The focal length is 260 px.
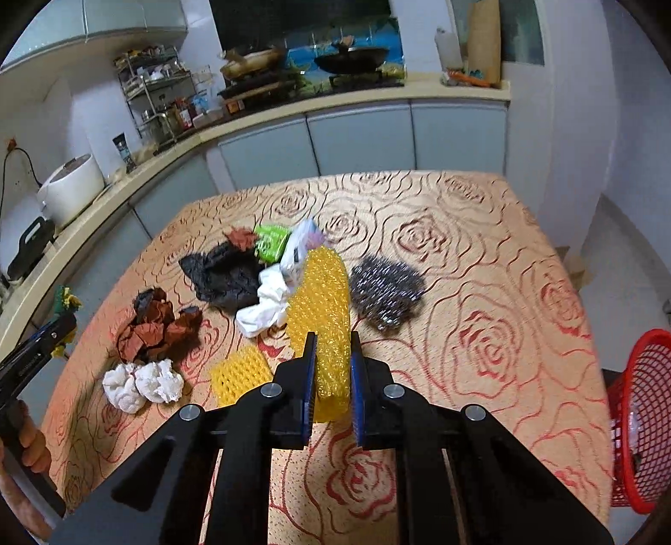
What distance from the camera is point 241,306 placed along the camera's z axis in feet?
0.761

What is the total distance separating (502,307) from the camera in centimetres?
19.0

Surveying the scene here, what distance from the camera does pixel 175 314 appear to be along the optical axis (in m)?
0.263

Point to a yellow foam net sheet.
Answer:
(324, 304)

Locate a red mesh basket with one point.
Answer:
(647,423)

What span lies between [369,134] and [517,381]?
874mm

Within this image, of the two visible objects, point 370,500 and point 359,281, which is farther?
point 359,281

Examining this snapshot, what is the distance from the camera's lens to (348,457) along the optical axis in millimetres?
136

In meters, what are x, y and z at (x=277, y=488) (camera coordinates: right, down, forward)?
(-0.037, 0.140, 0.124)

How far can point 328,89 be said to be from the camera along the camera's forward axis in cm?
89.3

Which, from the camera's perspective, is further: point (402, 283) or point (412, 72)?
point (412, 72)

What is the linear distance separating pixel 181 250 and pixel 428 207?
1.226 feet

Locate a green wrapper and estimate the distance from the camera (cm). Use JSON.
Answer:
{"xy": [270, 242], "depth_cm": 29.1}

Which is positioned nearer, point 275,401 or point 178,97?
point 275,401

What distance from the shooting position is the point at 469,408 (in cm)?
6.4

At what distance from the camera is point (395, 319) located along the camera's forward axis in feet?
0.613

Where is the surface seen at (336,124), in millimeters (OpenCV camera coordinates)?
(4, -508, 803)

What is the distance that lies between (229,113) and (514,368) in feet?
5.068

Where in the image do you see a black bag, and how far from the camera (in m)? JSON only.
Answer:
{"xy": [223, 274], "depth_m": 0.224}

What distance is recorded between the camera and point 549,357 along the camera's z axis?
0.476ft

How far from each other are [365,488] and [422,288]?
0.150m
